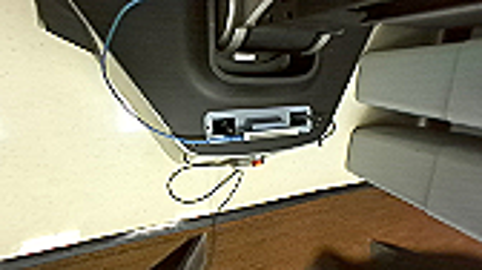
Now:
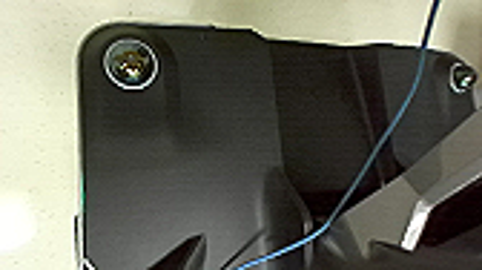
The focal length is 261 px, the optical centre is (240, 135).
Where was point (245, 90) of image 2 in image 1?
out of view
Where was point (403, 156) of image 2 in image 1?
out of view
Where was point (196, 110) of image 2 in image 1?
out of view
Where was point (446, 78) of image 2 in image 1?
out of view
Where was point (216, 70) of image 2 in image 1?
out of view
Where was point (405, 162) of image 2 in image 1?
out of view
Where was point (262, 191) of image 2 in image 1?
out of view
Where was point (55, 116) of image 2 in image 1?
out of view
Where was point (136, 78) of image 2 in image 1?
out of view
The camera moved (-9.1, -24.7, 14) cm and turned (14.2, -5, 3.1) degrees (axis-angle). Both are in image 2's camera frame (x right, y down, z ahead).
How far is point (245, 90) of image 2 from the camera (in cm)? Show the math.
Match in image 1: out of view, so can't triangulate
Depth by eye ≈ 33.1 cm
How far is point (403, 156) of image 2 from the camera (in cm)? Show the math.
Match in image 1: out of view, so can't triangulate
Depth by eye ≈ 41.4 cm
